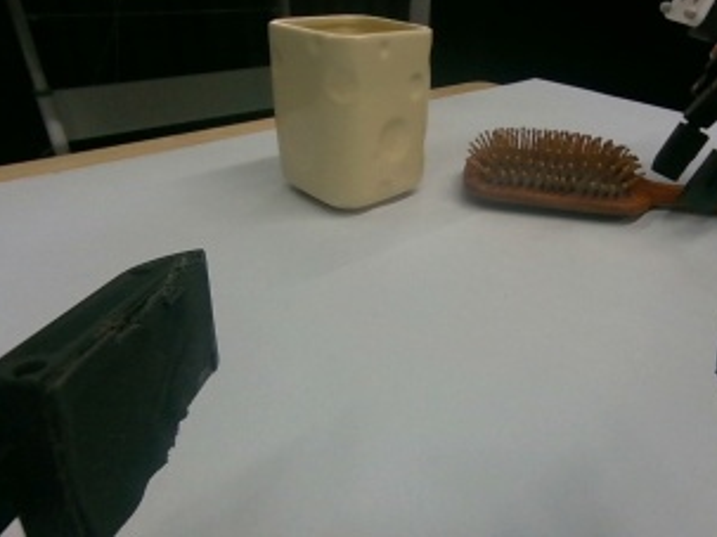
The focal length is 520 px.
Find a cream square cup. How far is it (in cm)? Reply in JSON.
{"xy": [353, 102], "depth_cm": 29.9}
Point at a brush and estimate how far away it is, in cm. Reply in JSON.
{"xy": [580, 176], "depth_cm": 34.2}
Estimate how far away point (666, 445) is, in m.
0.191
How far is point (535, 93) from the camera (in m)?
0.661
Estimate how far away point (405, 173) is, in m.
0.352
